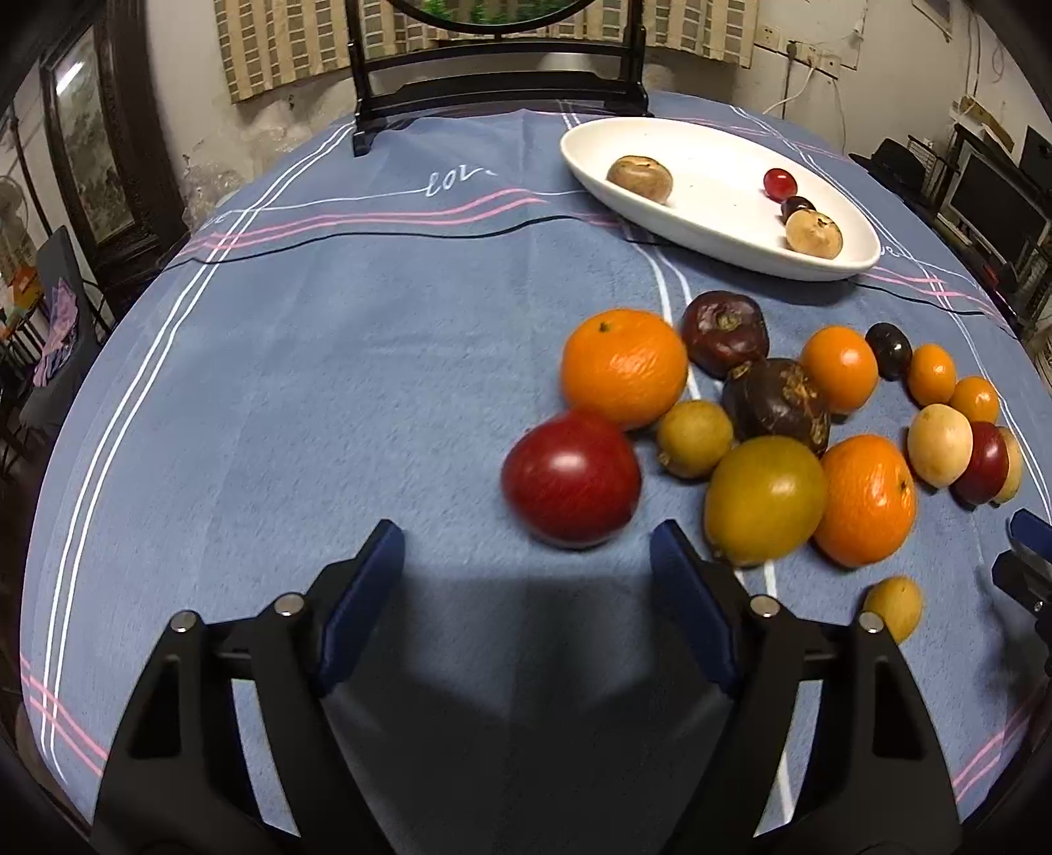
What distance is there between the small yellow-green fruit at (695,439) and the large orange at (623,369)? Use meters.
0.032 meters
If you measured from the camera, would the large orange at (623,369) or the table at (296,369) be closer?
the large orange
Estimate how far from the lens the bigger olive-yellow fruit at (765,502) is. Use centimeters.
9.6 centimeters
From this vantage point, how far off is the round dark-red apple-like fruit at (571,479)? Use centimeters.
9.9 centimeters
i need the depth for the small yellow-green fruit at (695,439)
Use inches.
4.6 inches
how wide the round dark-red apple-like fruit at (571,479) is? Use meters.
0.036 meters
